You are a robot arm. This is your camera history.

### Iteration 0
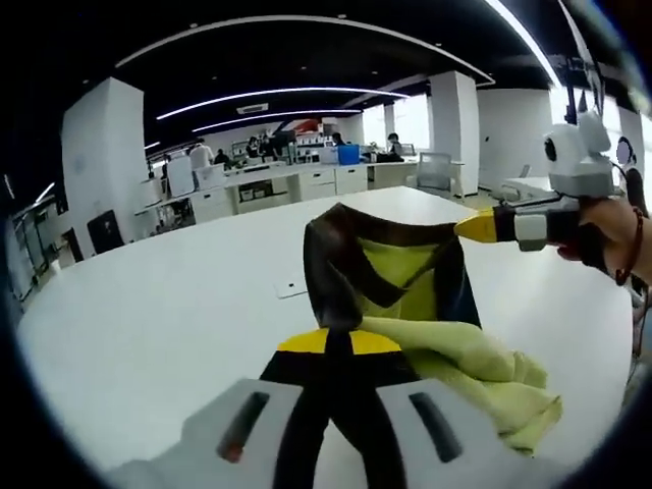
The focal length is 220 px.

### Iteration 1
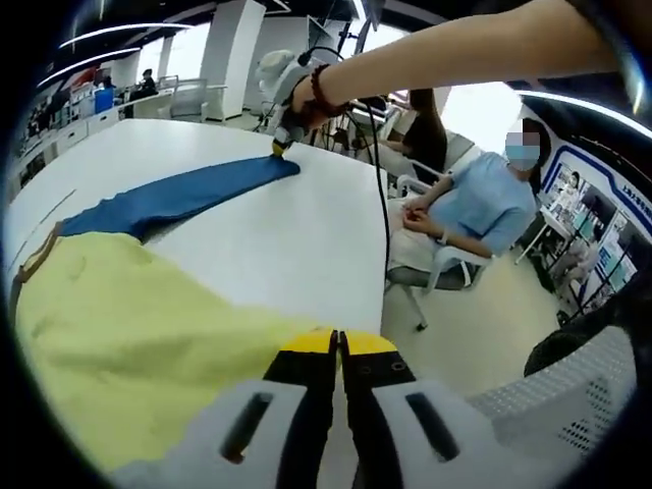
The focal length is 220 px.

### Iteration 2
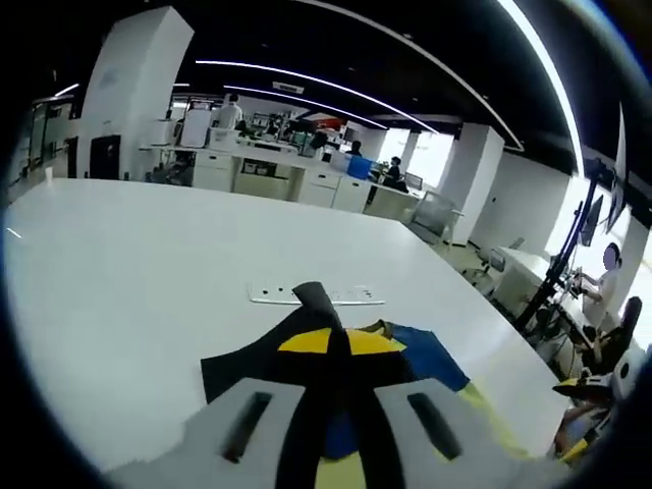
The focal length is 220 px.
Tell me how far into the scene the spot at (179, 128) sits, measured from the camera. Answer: 5.2 ft
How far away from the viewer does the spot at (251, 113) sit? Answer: 16.7 ft
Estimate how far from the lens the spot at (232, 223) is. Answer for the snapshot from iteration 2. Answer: 2.0 ft
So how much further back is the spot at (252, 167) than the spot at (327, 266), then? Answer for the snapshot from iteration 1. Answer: 0.4 ft
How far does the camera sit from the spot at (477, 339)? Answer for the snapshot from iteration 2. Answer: 1.3 ft
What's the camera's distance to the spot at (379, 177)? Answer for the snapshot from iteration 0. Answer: 11.5 ft
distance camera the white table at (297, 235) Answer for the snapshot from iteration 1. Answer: 0.8 ft
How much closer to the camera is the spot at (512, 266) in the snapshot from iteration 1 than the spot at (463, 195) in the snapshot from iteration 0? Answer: 5.1 ft
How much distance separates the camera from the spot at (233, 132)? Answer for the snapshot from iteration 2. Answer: 5.9 ft
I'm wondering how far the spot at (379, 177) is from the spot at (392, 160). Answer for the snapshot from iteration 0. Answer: 3.1 ft
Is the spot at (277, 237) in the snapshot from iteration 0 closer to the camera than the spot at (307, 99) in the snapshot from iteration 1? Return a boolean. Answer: false
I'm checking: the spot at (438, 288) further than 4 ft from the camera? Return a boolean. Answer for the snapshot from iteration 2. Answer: false
